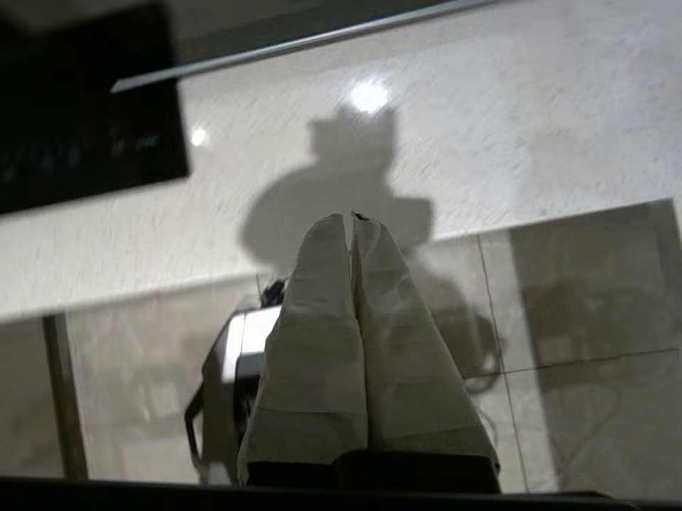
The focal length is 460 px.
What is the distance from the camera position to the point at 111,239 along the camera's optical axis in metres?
0.42

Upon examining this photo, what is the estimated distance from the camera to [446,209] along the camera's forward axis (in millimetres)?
398

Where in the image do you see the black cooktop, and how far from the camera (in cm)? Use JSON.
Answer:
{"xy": [38, 113], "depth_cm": 42.4}

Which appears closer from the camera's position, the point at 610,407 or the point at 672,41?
the point at 672,41

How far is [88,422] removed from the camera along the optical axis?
4.247 feet

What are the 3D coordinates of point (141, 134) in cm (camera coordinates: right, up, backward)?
(-18.8, 11.4, -41.3)

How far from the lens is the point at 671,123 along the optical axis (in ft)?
1.28

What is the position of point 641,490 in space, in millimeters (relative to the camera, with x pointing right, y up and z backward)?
(759, -597, -1206)

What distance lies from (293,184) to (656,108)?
0.30 metres

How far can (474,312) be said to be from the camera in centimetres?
119.5

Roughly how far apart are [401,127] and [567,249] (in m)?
0.91

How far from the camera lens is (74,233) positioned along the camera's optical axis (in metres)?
0.42

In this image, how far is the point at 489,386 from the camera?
3.969ft

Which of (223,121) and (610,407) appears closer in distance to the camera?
(223,121)

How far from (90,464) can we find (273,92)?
137.7cm

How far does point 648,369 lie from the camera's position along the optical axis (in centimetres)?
116.7

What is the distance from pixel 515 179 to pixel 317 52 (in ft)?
0.67
